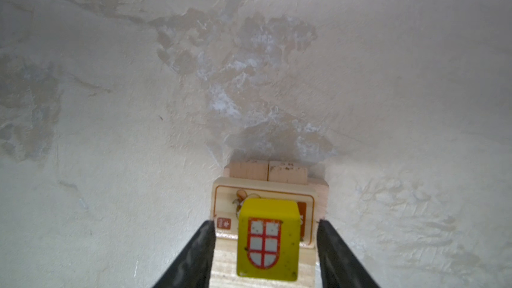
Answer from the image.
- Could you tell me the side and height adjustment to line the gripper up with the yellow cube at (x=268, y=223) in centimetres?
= 0.2 right, 0.6 up
